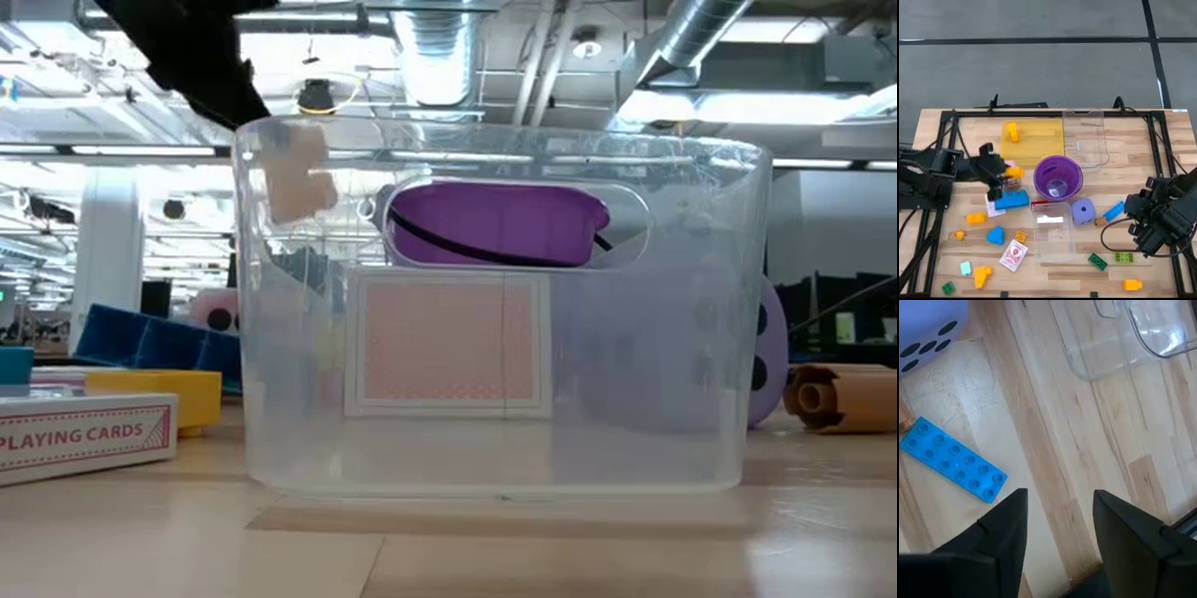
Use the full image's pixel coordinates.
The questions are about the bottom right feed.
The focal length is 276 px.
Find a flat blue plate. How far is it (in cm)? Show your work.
Position in the image: (952, 460)
Endpoints: (908, 431), (1001, 488)
Size in pixels = sqrt((1001 - 908)^2 + (488 - 431)^2) = 109 px
Real size ≈ 9.5 cm
Depth = focal length * real size / size in pixels = 276 * 9.5 / 109 = 24.1 cm
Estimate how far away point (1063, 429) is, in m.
0.312
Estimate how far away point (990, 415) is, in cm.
27.5
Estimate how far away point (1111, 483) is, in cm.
33.8
